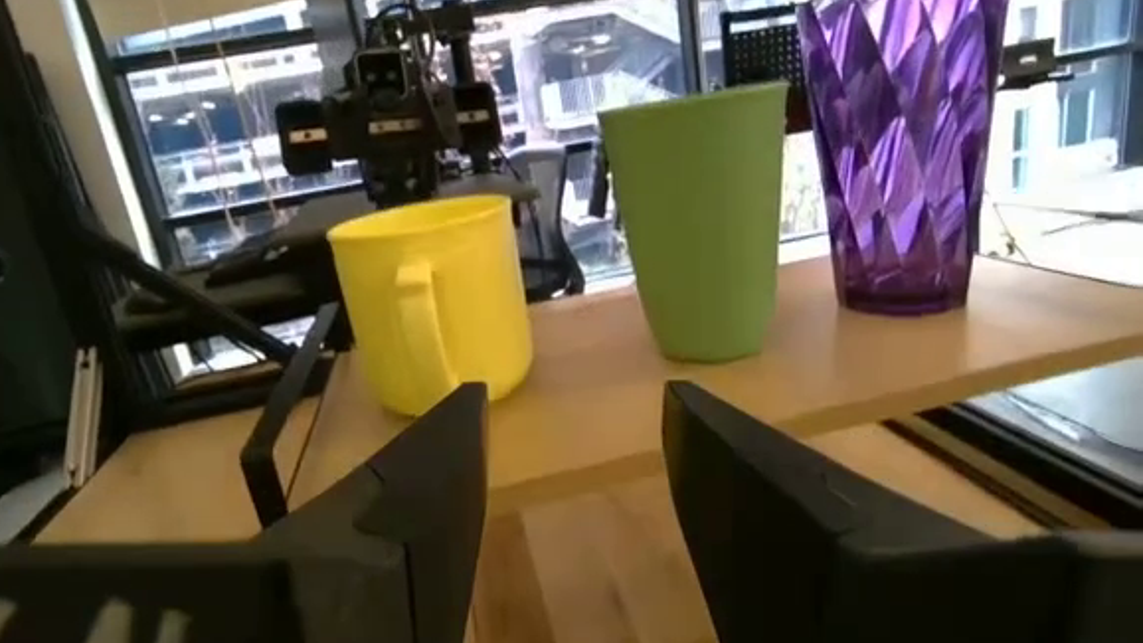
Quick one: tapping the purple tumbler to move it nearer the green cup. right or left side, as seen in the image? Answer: right
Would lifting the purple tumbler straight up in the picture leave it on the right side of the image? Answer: yes
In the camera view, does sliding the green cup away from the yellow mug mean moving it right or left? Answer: right
